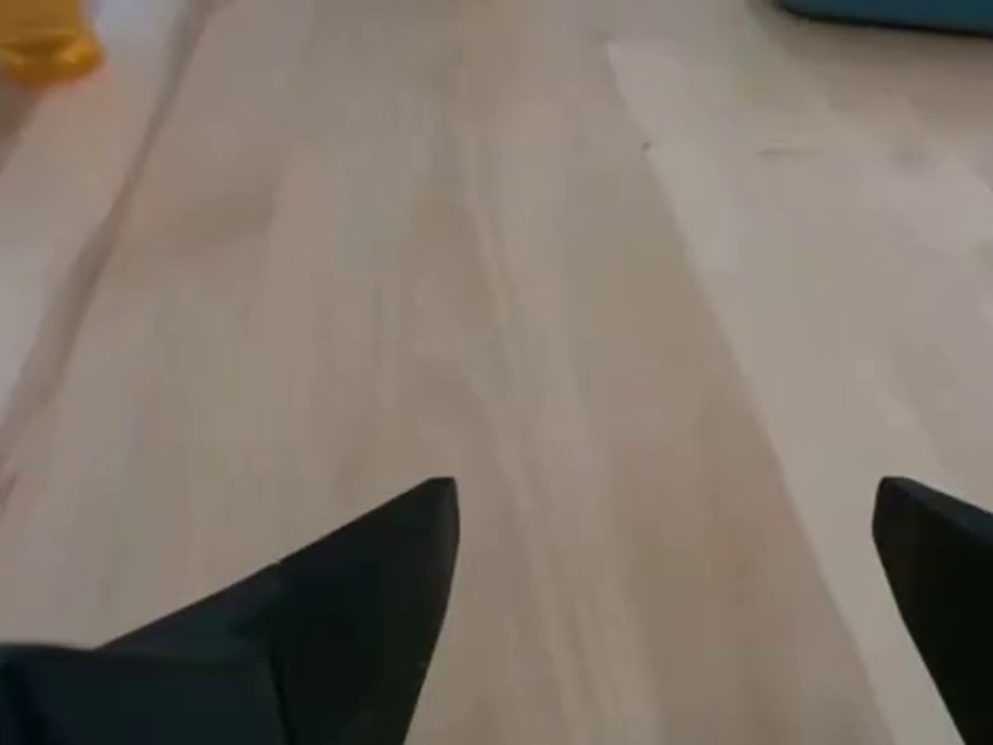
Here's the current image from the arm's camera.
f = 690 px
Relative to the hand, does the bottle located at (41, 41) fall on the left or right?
left
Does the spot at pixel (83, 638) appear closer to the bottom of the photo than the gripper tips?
yes
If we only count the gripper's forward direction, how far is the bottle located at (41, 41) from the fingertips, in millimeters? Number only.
201
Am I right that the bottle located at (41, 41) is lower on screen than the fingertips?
no
